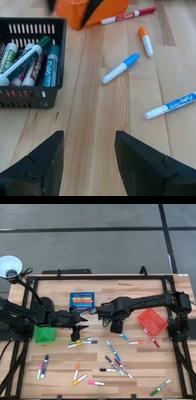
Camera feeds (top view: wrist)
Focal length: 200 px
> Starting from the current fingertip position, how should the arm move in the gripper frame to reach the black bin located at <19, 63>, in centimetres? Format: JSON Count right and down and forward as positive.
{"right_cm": -8.2, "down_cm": -2.2, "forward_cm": 16.6}
